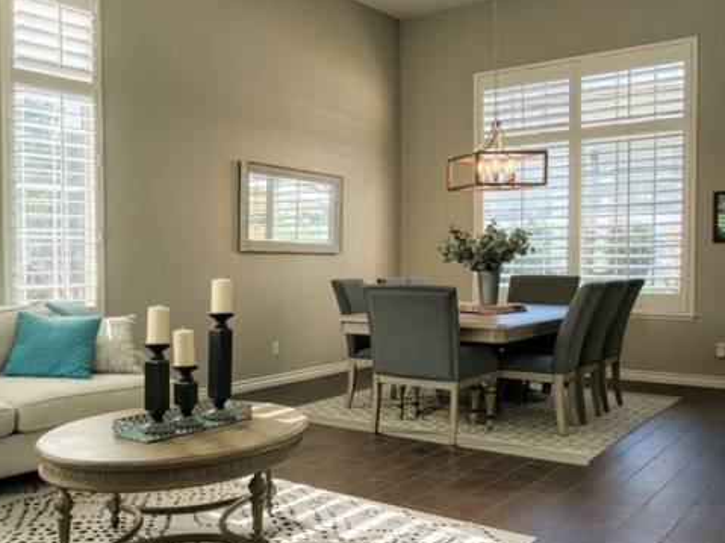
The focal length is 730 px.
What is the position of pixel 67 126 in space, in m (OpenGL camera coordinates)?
(-1.94, 0.96, -4.59)

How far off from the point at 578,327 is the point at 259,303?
2.70 metres

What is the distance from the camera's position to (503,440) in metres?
4.65

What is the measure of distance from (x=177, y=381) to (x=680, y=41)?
235 inches

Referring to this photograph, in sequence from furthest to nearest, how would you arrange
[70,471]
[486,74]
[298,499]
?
[486,74] → [298,499] → [70,471]

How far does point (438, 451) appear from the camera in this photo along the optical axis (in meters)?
4.41

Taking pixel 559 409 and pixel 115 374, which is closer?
pixel 115 374

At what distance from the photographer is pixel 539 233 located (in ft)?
24.7

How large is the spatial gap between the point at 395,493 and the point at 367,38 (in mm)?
5451

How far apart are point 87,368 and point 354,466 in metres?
1.57

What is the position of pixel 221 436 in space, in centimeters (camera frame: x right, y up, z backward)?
(-50, -59, -256)

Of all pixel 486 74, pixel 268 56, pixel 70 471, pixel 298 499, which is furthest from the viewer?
pixel 486 74

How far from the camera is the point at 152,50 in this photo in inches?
205

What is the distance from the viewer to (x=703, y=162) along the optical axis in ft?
22.2

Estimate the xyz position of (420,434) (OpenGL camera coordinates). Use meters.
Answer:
(0.36, -1.05, -4.75)

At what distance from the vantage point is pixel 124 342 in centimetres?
405

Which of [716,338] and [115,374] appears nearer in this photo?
[115,374]

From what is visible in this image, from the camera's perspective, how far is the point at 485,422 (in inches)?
203

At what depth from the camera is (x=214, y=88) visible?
5785mm

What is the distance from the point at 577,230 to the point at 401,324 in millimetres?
3309

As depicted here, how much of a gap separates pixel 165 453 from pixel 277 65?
4.84 meters

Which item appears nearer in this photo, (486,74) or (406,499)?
(406,499)

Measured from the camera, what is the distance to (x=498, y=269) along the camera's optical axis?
558 cm
